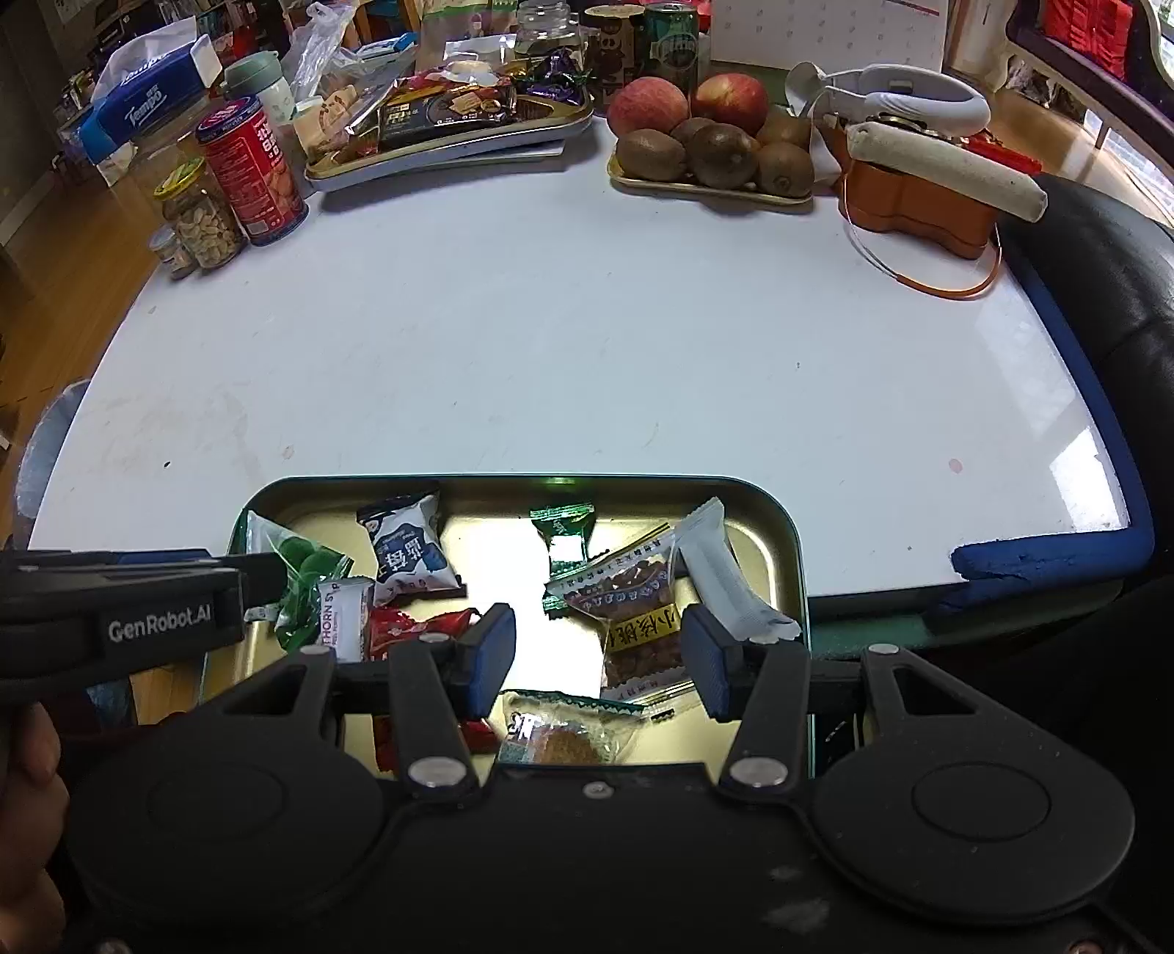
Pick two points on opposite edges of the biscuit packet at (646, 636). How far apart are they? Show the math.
True span ≈ 7.0 cm
Edge pixels: (606, 553), (670, 686)
Span in the image = sqrt((670 - 606)^2 + (686 - 553)^2) = 148 px
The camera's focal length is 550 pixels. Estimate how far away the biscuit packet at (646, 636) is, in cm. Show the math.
Distance from the camera = focal length * true span / span in the image = 550 * 7.0 / 148 = 26.0 cm
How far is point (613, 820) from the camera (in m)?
0.050
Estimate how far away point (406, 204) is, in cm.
46.4
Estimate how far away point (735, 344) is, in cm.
35.2
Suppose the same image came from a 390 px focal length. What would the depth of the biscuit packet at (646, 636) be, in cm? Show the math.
Distance from the camera = focal length * true span / span in the image = 390 * 7.0 / 148 = 18.4 cm
